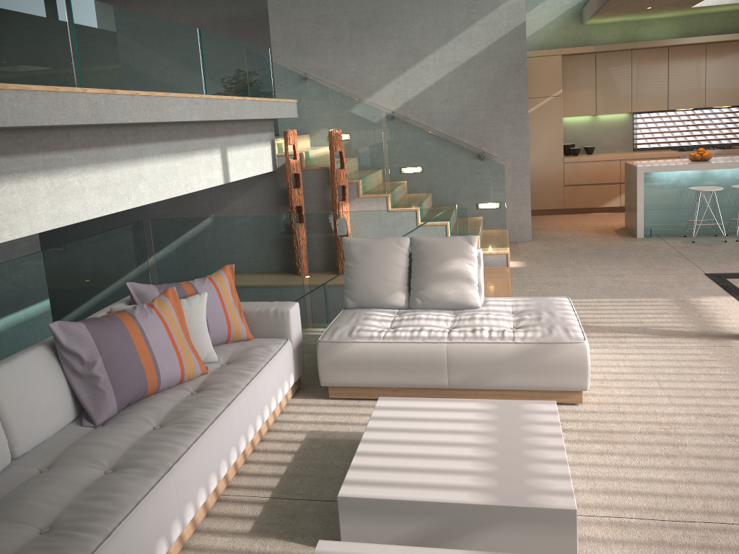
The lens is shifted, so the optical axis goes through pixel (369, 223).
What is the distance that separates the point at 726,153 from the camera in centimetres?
951

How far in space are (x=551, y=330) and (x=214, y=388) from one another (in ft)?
6.31

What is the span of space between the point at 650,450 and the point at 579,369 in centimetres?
57

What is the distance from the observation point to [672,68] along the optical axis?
9673 millimetres

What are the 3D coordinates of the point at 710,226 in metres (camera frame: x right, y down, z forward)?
(4.21, 0.04, 7.87)

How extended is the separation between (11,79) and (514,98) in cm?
607

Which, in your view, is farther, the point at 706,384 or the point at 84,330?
the point at 706,384

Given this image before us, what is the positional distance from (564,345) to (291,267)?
97.5 inches

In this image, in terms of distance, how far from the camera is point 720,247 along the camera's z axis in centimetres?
725

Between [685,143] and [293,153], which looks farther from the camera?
[685,143]

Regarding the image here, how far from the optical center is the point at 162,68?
4.70 meters

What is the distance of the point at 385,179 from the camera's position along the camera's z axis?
23.5 feet

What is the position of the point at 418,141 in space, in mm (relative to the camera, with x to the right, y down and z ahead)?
(545, -909, 7030)

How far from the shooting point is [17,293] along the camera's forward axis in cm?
403

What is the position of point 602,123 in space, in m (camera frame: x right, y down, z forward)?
(3.80, -1.62, 10.37)

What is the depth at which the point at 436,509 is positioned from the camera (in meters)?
2.42

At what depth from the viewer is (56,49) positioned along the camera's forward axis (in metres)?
3.58

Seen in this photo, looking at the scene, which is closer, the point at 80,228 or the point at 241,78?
the point at 241,78

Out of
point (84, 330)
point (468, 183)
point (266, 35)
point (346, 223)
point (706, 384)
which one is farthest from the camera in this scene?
point (266, 35)

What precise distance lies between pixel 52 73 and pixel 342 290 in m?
2.68

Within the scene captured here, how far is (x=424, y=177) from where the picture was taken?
279 inches

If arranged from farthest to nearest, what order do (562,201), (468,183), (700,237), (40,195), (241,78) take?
(562,201), (700,237), (468,183), (241,78), (40,195)

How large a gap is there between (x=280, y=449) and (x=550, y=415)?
1410 mm
